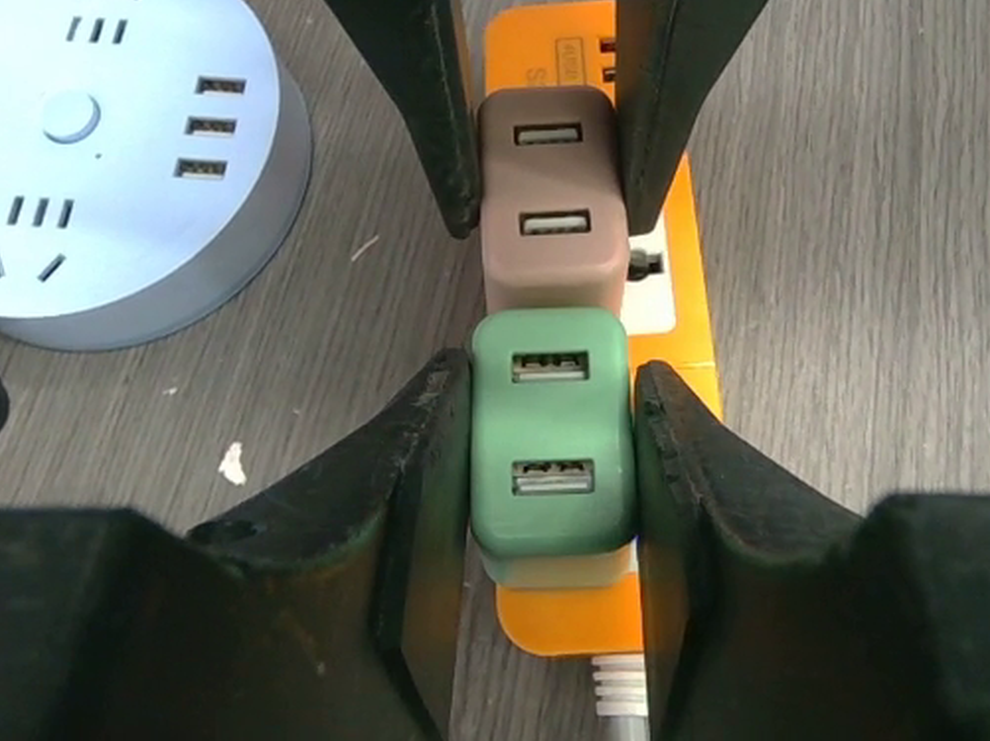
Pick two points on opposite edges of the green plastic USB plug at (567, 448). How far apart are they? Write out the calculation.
Real size ≈ 1.8 cm
Opposite edges: (473, 448), (631, 448)
Apparent size = 631 − 473 = 158 px
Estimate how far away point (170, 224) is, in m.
0.21
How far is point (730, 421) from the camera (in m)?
0.21
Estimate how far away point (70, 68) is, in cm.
22.1
